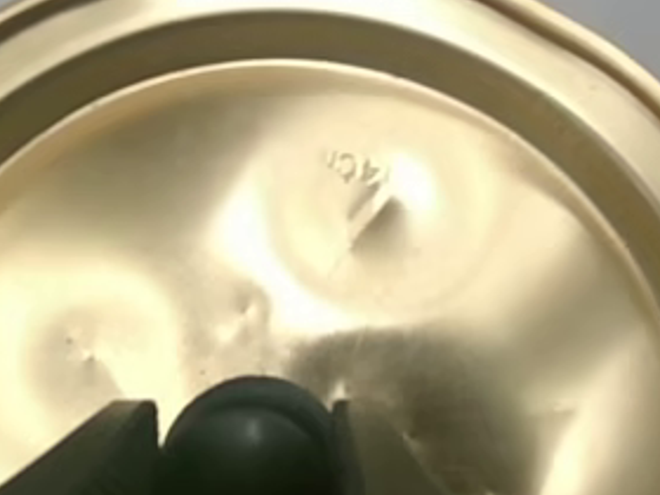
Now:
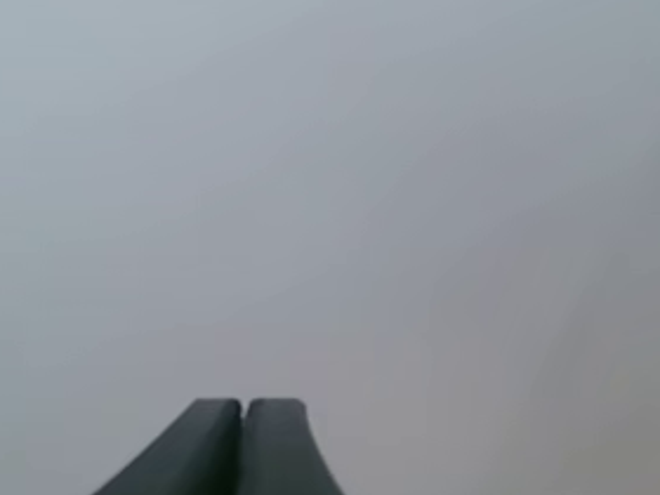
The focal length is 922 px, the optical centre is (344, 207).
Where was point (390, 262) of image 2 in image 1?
hidden
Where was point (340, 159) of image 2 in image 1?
hidden
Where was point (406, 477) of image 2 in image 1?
out of view
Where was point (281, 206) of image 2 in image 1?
hidden
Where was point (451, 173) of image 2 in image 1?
hidden
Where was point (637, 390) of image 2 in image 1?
out of view
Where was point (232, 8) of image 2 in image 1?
hidden
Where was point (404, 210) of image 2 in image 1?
hidden
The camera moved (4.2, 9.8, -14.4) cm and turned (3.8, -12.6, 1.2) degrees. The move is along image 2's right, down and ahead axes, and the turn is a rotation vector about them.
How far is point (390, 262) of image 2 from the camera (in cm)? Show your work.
Match in image 1: hidden, so can't triangulate
Depth by eye: about 56.1 cm
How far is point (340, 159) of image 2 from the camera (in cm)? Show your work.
Match in image 1: hidden, so can't triangulate
Depth by eye: about 53.0 cm
